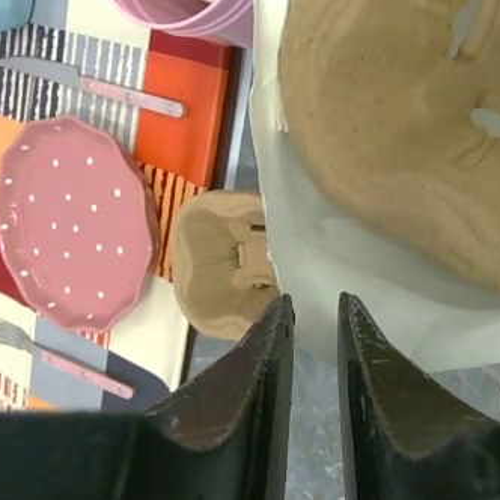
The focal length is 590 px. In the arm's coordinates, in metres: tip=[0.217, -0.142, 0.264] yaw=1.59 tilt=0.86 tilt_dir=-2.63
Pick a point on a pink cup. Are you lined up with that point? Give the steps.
Pink cup: pixel (164, 9)
Going straight down, the gripper lands at: (357, 284)
Offset right in the picture: about -0.159 m
Offset up in the picture: about 0.112 m
Picture right, in the arm's axes = (cos(yaw), sin(yaw)) = (cos(1.59), sin(1.59)) = (-0.019, 1.000)
Picture up, in the arm's axes = (-sin(yaw), cos(yaw)) = (-1.000, -0.019)
Move = offset right * picture right + offset up * picture up = -0.159 * (-0.019, 1.000) + 0.112 * (-1.000, -0.019) = (-0.109, -0.161) m
Target = tip + move = (0.217, -0.142) + (-0.109, -0.161) = (0.108, -0.303) m
Distance to move = sqrt((-0.109)^2 + (-0.161)^2) = 0.194 m
Lined up (within 0.02 m)? 0.194 >= 0.02, so no
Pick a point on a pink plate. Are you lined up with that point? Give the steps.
Pink plate: pixel (74, 199)
Going straight down, the gripper lands at: (357, 284)
Offset right in the picture: about -0.380 m
Offset up in the picture: about -0.008 m, after correcting for the viewing angle (in raw pixels, the point is above the landing spot)
Picture right, in the arm's axes = (cos(yaw), sin(yaw)) = (cos(1.59), sin(1.59)) = (-0.019, 1.000)
Picture up, in the arm's axes = (-sin(yaw), cos(yaw)) = (-1.000, -0.019)
Move = offset right * picture right + offset up * picture up = -0.380 * (-0.019, 1.000) + (-0.008) * (-1.000, -0.019) = (0.015, -0.380) m
Target = tip + move = (0.217, -0.142) + (0.015, -0.380) = (0.232, -0.522) m
Distance to move = sqrt(0.015^2 + (-0.380)^2) = 0.380 m
Lined up (within 0.02 m)? 0.380 >= 0.02, so no
